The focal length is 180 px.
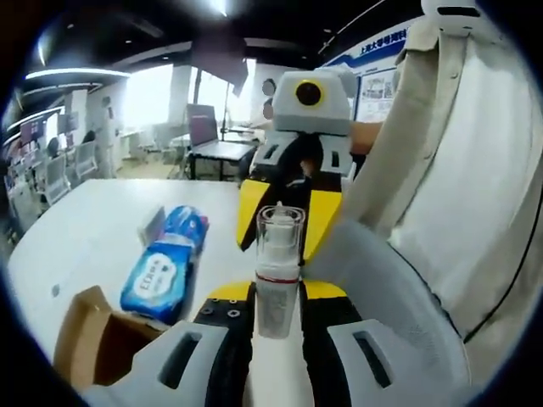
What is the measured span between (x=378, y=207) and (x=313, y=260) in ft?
0.580

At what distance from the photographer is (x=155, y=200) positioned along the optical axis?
550 millimetres

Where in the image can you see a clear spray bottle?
(277, 280)

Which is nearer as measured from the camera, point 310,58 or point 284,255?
point 284,255

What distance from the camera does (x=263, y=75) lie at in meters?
3.644

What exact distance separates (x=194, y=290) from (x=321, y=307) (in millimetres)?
299

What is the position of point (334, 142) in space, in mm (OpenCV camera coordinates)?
(53, -56, 157)

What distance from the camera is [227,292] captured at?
0.089 meters

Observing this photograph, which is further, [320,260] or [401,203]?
[320,260]

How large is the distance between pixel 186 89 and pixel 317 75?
5.055m

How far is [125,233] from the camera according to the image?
0.366m

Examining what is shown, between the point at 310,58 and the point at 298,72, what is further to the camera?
the point at 310,58

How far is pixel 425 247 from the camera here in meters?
0.169

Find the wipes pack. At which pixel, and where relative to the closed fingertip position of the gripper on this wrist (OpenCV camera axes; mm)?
[163,270], offset (-211, 76, 141)

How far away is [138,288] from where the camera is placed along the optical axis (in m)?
0.211

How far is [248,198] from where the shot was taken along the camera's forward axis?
11.8cm

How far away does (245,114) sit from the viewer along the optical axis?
3875 mm

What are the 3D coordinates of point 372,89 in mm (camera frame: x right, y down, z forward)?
(1158, -1388, 1666)

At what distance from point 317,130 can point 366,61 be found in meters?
2.625
